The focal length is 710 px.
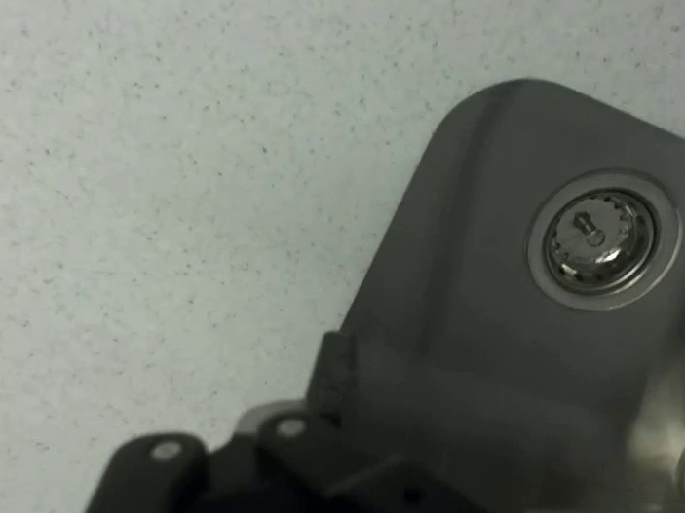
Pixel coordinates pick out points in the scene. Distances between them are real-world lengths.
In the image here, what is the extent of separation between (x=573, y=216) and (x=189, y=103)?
321 mm

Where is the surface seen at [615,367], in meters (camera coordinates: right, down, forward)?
(0.223, 0.091, 0.565)

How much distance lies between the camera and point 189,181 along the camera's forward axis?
0.32 meters

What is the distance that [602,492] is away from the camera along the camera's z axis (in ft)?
1.90

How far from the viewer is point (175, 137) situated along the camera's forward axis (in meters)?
0.32

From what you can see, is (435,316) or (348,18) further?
(435,316)

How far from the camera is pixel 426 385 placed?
0.56 m

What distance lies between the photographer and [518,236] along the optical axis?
0.52m

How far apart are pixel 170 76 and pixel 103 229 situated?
7.9cm

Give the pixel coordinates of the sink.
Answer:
(502,233)

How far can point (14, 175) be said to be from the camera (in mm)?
323

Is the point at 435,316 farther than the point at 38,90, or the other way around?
the point at 435,316

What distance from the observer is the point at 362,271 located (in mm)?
346

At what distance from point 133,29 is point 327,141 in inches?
3.51

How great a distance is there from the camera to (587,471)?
0.58m

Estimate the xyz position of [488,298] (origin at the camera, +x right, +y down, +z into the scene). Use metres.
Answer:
(0.111, 0.032, 0.533)

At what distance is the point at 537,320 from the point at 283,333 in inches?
10.14
